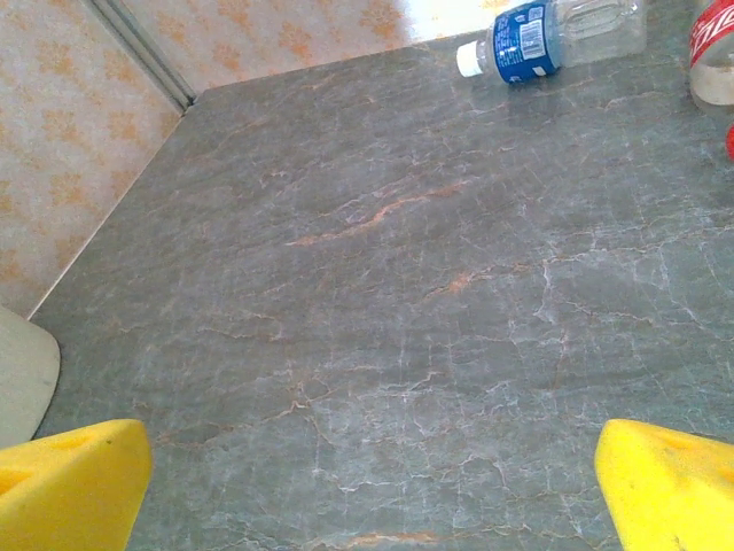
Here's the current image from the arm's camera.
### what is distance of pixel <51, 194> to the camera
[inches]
Roughly 25.8 inches.

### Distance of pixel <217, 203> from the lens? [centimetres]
Roughly 53.5 centimetres.

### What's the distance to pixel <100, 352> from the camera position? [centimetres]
Roughly 46.2 centimetres.

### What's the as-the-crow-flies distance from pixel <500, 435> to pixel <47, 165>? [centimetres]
Roughly 71.7 centimetres.

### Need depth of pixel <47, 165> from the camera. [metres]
Roughly 0.649 metres.

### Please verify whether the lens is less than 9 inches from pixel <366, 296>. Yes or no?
No.

